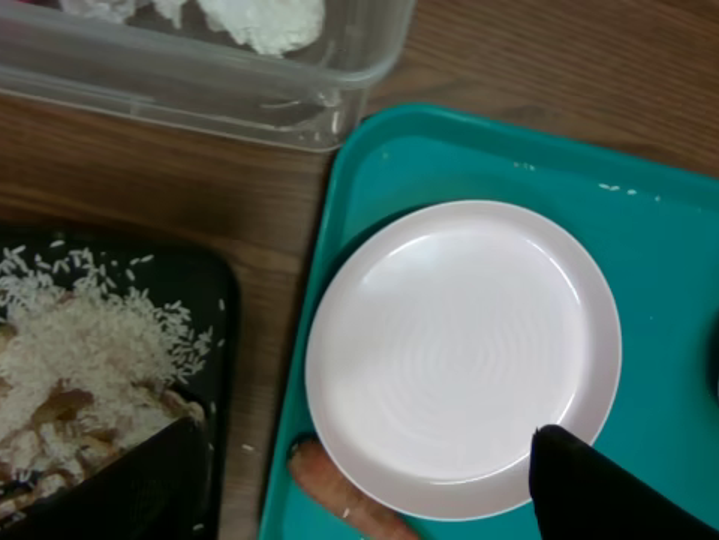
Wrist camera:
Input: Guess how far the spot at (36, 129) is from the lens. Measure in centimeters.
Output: 25.3 centimeters
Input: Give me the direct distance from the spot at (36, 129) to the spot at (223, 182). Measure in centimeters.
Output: 9.7 centimeters
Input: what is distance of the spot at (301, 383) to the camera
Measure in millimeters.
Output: 280 millimeters
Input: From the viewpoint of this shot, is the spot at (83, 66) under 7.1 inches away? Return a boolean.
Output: false
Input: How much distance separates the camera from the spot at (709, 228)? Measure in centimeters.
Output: 30.9 centimeters
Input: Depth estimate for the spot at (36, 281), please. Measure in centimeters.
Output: 25.6 centimeters
